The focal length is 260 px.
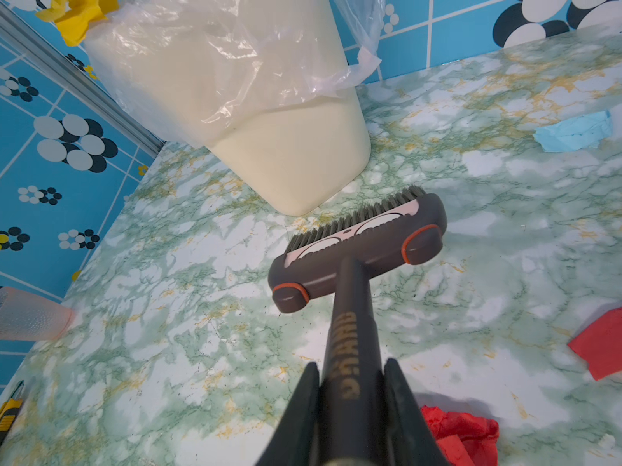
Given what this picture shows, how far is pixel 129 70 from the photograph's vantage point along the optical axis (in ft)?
0.709

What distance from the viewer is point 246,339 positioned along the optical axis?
0.354 meters

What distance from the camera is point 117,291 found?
547 millimetres

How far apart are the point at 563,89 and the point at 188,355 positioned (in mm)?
602

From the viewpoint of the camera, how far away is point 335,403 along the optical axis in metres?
0.073

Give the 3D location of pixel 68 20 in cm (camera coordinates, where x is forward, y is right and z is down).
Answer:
(24.2, -19.7, -16.5)

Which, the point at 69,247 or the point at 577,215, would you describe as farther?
the point at 69,247

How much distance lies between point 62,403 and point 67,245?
0.377 metres

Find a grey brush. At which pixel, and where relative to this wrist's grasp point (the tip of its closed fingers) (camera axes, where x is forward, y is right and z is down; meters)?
(356, 242), offset (0.060, 0.016, -0.043)

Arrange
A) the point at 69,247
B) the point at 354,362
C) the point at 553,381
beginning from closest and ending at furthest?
the point at 354,362 < the point at 553,381 < the point at 69,247

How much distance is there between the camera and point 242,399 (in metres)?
0.318

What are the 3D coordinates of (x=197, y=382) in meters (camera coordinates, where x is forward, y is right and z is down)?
(0.360, -0.140, 0.178)

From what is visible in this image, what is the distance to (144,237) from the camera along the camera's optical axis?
598 mm

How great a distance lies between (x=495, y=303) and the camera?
0.232 m

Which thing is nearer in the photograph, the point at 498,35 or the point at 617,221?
the point at 617,221

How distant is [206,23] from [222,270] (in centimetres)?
31.8

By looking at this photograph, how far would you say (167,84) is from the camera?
22.4cm

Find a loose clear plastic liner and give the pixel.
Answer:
(275, 60)

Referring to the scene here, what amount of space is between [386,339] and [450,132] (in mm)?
280

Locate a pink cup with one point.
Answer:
[21, 319]
